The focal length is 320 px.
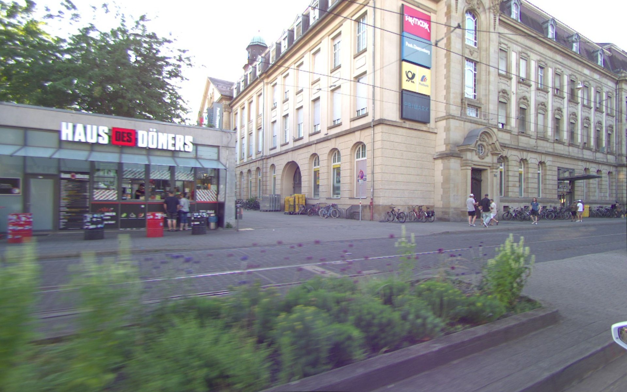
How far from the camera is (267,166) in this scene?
132 ft

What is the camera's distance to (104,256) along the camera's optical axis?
747cm

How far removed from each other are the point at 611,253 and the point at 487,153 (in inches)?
755

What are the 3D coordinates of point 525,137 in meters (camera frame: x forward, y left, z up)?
(30.85, -20.10, 5.64)

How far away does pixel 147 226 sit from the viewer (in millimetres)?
11962

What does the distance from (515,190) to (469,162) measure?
8.65m

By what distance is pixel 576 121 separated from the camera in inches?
1446

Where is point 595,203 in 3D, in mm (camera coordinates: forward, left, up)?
(38451, -33408, -568)

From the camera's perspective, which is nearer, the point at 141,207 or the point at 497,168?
the point at 141,207

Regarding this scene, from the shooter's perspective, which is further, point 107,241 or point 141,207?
point 141,207

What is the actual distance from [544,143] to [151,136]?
36.0 m

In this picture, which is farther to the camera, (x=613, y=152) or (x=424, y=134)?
(x=613, y=152)

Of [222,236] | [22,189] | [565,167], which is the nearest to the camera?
[222,236]

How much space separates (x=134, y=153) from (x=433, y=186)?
67.2 feet

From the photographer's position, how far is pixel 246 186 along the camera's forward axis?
4724 centimetres

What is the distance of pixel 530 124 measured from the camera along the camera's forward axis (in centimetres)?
3158

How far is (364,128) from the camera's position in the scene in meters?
23.9

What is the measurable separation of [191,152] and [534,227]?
17.8 m

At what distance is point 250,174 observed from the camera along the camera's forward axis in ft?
147

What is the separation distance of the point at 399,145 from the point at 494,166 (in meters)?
9.70

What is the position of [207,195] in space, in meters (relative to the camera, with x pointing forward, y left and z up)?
(15.57, 5.27, 0.11)

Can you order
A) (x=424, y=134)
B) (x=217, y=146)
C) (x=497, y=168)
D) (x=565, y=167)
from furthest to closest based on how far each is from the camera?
1. (x=565, y=167)
2. (x=497, y=168)
3. (x=424, y=134)
4. (x=217, y=146)

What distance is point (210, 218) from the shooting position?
49.9ft
